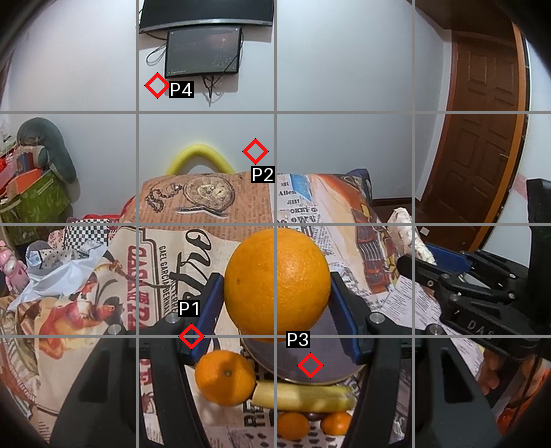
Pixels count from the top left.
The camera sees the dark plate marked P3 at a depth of 20.8 centimetres.
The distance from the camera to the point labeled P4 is 83.8 centimetres.
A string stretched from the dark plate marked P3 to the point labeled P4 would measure 130.4 centimetres.
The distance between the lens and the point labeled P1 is 6.5 centimetres.
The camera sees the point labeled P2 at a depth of 124.3 centimetres.
